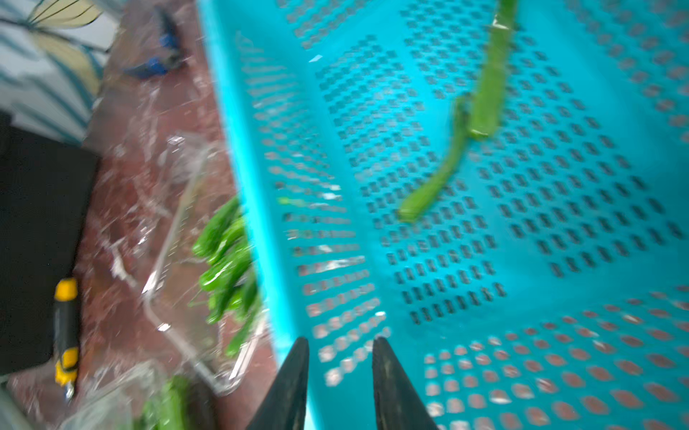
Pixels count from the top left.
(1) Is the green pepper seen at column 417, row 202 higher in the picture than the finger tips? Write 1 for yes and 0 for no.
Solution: 1.
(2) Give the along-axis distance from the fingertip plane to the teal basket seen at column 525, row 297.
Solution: ~6.3 cm.
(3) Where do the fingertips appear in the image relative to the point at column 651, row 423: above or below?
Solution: Above.
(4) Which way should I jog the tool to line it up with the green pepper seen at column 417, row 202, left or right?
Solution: Right.
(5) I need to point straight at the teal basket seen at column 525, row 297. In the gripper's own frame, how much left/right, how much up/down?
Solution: 12.9 cm right, then 3.7 cm down.
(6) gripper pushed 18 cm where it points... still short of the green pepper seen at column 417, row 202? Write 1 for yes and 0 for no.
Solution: 0
